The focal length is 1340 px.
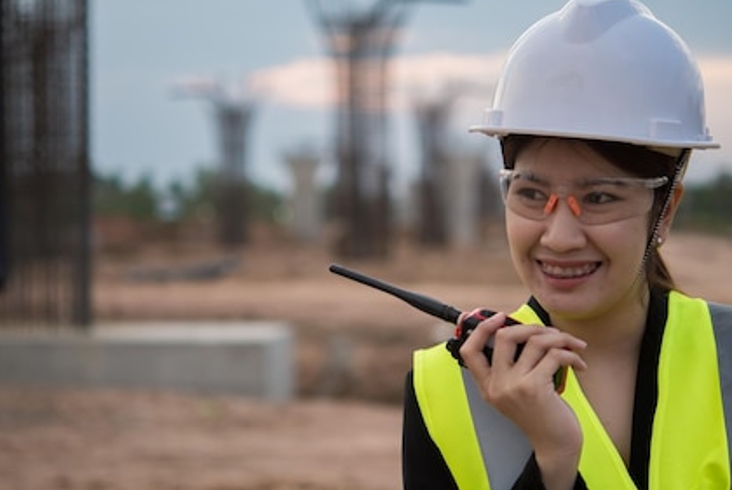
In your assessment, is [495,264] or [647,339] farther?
[495,264]

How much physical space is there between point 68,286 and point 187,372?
170 centimetres

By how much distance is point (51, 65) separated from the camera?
1148 cm

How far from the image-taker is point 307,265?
2754 centimetres

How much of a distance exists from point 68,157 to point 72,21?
3.85ft

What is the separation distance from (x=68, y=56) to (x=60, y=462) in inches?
172

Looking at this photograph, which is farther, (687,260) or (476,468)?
(687,260)

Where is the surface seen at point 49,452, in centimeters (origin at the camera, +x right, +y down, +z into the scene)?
(-205, 134, 866)

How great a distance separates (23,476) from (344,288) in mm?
12422

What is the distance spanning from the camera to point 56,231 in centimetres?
1181

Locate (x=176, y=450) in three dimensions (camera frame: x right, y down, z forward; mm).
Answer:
(-1251, 1361, 8851)

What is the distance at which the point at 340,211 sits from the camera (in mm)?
27104

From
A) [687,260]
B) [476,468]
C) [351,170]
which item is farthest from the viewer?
[351,170]

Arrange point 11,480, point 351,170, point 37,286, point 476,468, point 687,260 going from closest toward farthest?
point 476,468 → point 11,480 → point 687,260 → point 37,286 → point 351,170

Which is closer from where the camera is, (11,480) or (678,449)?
(678,449)

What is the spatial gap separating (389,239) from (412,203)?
24.0m

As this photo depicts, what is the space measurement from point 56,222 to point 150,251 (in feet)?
77.0

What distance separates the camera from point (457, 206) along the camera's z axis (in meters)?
41.8

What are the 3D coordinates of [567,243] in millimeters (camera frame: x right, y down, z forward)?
(278, -2, 1852)

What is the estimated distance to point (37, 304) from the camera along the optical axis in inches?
485

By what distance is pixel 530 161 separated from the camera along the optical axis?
1920 mm

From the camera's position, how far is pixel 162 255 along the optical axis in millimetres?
33406

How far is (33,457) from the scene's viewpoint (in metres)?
8.49
